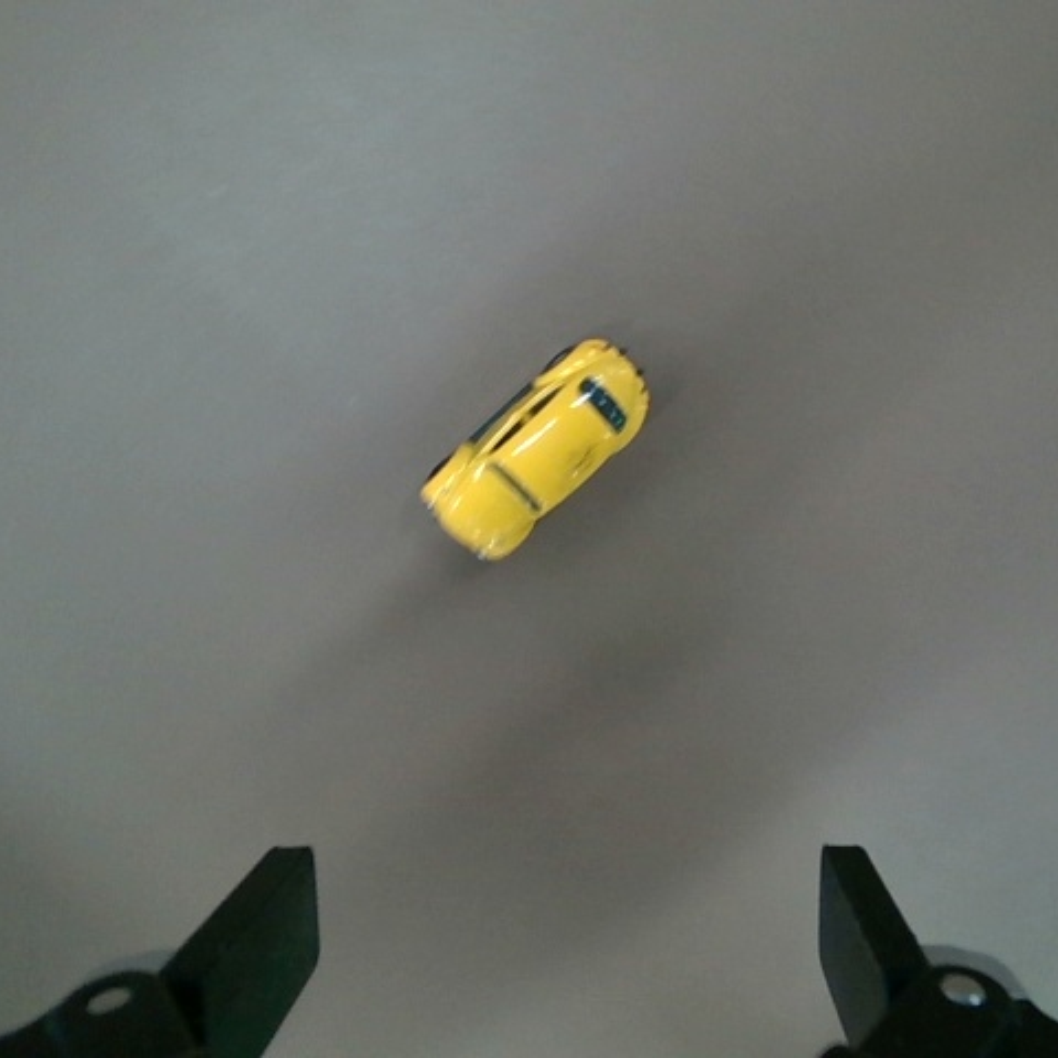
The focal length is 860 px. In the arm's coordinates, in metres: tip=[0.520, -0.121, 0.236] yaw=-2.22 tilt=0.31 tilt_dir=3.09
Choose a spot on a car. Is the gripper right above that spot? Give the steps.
Car: at (538, 448)
Spot straight below the gripper: (510, 528)
Gap right in the image ≈ 0.013 m
Gap up in the image ≈ 0.032 m
Image right, in the arm's axes = (cos(yaw), sin(yaw)) = (cos(-2.22), sin(-2.22)) = (-0.605, -0.797)
Image up, in the arm's axes = (-sin(yaw), cos(yaw)) = (0.797, -0.605)
Move = gap right * image right + gap up * image up = 0.013 * (-0.605, -0.797) + 0.032 * (0.797, -0.605) = (0.018, -0.030) m
Target = tip + move = (0.520, -0.121) + (0.018, -0.030) = (0.538, -0.151) m
Distance to move = sqrt(0.018^2 + (-0.030)^2) = 0.035 m
Lined up (within 0.02 m)? 0.035 >= 0.02, so no
